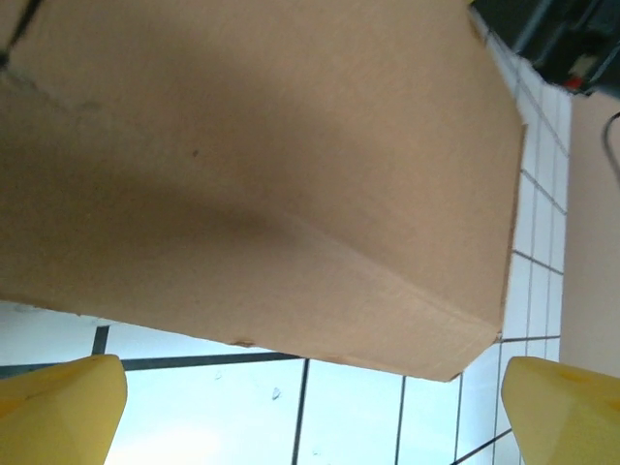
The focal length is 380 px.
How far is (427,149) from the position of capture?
0.573 ft

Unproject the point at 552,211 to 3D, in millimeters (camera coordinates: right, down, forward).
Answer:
(365, -34, 567)

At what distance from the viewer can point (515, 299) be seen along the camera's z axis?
0.443m

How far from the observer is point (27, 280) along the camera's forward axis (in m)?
0.094

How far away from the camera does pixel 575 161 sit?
69.2 centimetres

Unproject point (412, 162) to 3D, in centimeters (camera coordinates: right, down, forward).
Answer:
(4.5, -3.1, 16.5)

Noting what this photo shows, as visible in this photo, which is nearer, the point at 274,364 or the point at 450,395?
the point at 274,364

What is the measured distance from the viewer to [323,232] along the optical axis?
0.125m

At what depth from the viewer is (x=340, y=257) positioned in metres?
0.133

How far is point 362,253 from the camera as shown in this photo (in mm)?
139

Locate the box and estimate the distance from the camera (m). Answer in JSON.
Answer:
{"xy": [253, 174], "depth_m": 0.106}

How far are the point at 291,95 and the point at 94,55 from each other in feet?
0.177

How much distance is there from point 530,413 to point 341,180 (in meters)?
0.084

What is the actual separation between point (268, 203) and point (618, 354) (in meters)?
0.729

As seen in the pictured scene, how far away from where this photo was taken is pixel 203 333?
0.422 ft

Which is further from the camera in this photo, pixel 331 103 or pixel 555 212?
pixel 555 212

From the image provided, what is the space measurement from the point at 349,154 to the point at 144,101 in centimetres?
7.0

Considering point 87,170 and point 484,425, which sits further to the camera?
point 484,425
